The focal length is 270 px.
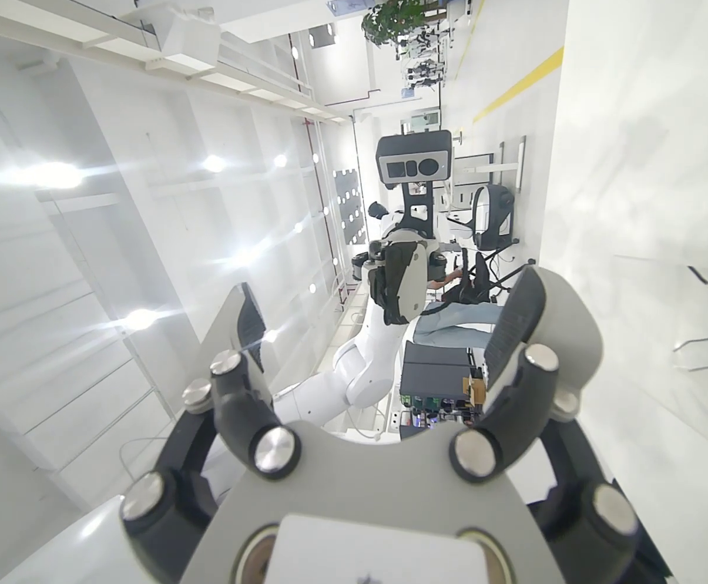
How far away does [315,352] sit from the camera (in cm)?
655.2

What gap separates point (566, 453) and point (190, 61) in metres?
6.149

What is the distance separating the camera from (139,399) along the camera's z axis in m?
4.412

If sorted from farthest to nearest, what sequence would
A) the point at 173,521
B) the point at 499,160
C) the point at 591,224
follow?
1. the point at 499,160
2. the point at 591,224
3. the point at 173,521

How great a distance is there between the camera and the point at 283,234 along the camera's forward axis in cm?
588.4

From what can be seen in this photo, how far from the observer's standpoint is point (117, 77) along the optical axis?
3707 millimetres

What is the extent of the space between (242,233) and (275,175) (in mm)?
1649

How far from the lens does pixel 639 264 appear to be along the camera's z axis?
0.197 metres

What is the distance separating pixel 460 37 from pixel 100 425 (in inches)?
324.06

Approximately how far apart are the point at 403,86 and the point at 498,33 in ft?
12.066

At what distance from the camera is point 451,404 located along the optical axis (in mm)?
4598

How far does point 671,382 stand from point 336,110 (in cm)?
783.0

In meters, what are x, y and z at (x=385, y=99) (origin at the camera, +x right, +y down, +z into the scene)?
(0.771, -4.725, 5.870)

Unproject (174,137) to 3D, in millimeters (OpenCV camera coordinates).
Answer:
(-2850, -2502, 4230)

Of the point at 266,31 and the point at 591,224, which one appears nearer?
the point at 591,224

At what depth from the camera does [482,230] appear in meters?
2.600

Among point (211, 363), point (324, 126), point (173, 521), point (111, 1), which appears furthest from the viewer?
point (324, 126)

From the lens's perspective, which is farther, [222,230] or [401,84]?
[401,84]

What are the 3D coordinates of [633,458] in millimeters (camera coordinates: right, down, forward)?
(247, 145, 223)

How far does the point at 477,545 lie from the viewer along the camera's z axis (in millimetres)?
49

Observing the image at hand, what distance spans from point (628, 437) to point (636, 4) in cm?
37.6

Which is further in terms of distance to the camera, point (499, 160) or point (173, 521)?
point (499, 160)

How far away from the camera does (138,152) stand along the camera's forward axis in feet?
12.768
